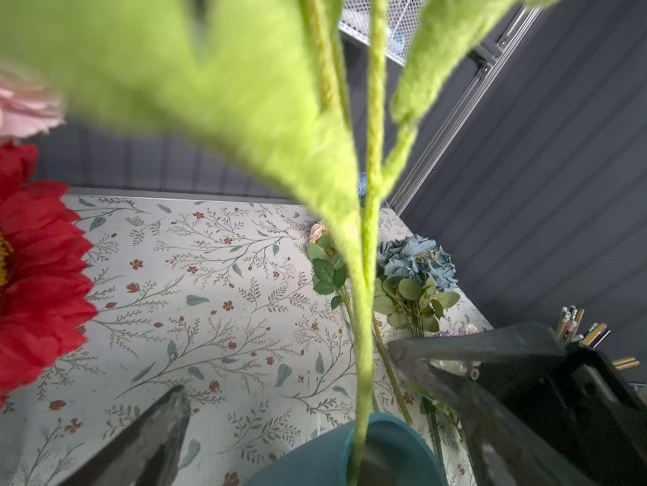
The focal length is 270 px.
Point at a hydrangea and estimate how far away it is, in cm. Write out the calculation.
Pixel: (415, 258)
Edge pixels: (414, 279), (425, 237)
Size in pixels = sqrt((425 - 414)^2 + (279 - 237)^2) = 43 px
Real size: about 8.4 cm
Distance = focal length * real size / size in pixels = 270 * 8.4 / 43 = 52.7 cm
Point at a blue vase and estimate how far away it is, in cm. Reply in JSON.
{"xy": [399, 459], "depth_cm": 17.4}
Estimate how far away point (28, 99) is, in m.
0.093
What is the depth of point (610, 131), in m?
0.543
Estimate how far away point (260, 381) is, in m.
0.359
